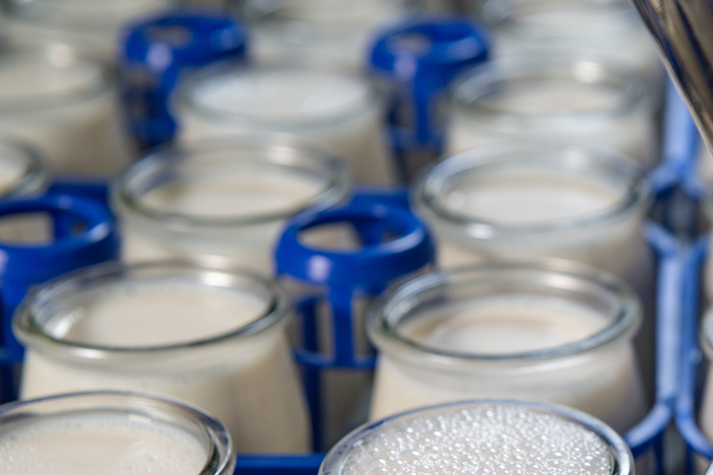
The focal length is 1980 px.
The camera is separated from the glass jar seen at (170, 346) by 45.5 centimetres.
